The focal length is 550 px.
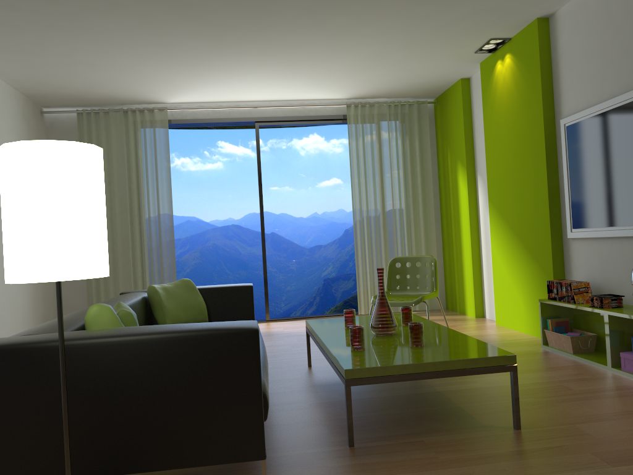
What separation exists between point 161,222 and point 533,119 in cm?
409

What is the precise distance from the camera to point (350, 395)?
2.44 metres

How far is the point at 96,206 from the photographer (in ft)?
5.32

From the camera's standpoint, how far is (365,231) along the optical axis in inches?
262

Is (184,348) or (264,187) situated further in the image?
(264,187)

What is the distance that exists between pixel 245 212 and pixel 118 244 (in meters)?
6.53

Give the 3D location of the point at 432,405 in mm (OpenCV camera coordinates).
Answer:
(629, 911, 2975)

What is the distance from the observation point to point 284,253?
1284cm

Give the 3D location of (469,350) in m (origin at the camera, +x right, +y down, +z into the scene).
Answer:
(0.75, 0.55, 2.67)

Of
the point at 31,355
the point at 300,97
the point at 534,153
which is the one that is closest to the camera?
the point at 31,355

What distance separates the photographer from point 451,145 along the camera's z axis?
21.0 feet

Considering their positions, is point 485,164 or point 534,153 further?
point 485,164

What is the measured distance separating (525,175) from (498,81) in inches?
40.1

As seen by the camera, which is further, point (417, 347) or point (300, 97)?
point (300, 97)

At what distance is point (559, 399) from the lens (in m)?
2.94

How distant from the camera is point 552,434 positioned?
245 centimetres

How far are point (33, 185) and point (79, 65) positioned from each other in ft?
12.9

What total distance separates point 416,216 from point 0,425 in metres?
5.47

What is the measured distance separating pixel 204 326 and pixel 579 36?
11.9ft

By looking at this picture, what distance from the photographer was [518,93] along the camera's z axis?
4793 mm

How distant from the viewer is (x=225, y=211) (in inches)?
498

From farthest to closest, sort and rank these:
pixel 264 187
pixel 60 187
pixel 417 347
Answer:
pixel 264 187 → pixel 417 347 → pixel 60 187

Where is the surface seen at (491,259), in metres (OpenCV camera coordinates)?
(1.83, 0.23, 5.76)
